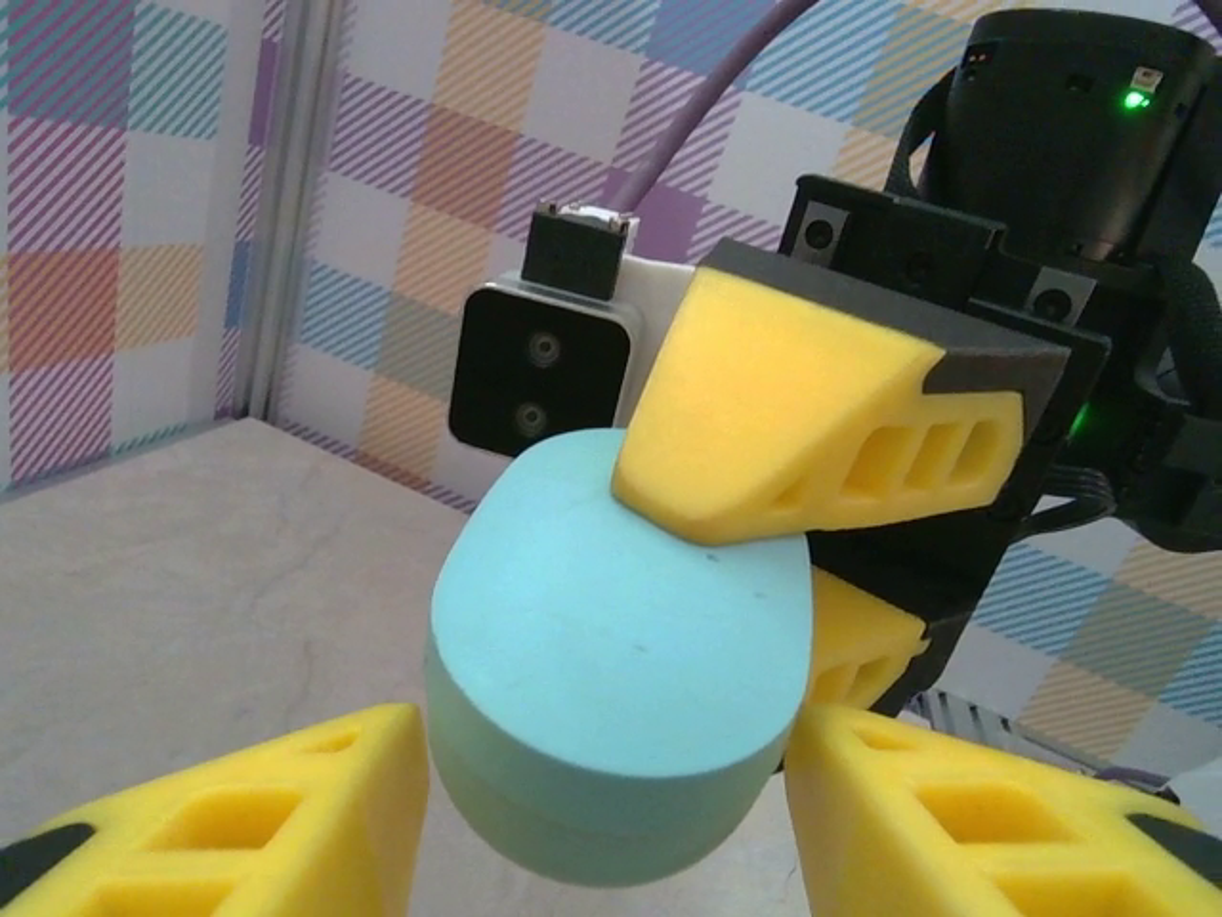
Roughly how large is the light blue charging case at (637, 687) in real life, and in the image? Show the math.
True span ≈ 3.8 cm
Endpoints: (441, 571), (773, 767)
Span in pixels = √((773 - 441)² + (767 - 571)²) = 386 px
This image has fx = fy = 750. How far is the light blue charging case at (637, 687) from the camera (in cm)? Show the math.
Depth = focal length × true span / span in pixels = 750 × 3.8 / 386 = 7.4 cm
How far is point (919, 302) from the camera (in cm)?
10.4
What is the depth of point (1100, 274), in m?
0.189
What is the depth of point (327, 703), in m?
0.457
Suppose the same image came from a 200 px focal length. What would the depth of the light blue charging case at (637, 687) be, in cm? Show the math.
Depth = focal length × true span / span in pixels = 200 × 3.8 / 386 = 2.0 cm
